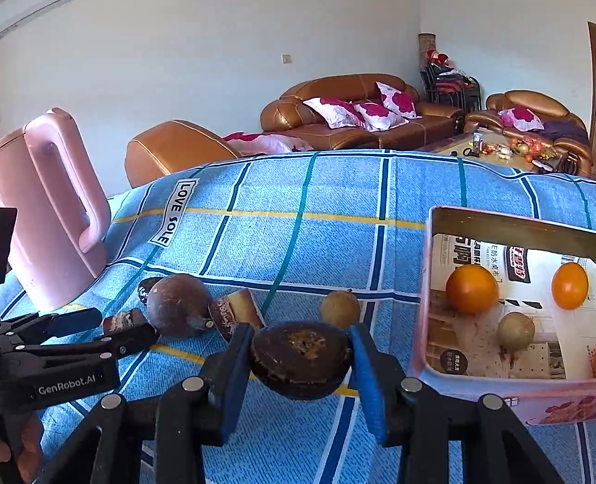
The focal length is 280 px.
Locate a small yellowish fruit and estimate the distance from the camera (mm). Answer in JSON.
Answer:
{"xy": [340, 308], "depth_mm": 175}

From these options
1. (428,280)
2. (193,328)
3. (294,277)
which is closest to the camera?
(428,280)

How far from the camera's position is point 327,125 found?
2055mm

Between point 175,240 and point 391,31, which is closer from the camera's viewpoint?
point 175,240

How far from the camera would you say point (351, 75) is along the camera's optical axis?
8.431 feet

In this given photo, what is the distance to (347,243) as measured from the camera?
0.247 metres

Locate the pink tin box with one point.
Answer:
(525, 392)

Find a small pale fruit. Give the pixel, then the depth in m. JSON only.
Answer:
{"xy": [516, 330], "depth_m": 0.126}

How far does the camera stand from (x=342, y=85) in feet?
8.027

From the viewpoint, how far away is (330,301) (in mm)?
180

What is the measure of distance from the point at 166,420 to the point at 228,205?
0.853 ft

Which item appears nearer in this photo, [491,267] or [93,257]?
[491,267]

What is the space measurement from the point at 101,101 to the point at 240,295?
221.0cm

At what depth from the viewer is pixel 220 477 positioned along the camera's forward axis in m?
0.104

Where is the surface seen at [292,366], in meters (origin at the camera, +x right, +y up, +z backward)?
(-0.002, -0.045, -0.095)

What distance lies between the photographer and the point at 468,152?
1363 millimetres

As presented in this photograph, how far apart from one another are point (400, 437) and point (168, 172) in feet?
3.413

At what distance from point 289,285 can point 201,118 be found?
2256 millimetres

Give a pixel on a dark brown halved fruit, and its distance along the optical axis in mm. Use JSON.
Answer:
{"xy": [300, 361], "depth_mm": 97}

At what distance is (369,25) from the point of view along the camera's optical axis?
260.5 centimetres

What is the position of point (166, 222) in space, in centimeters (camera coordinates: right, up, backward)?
(-15.9, 2.5, -31.6)
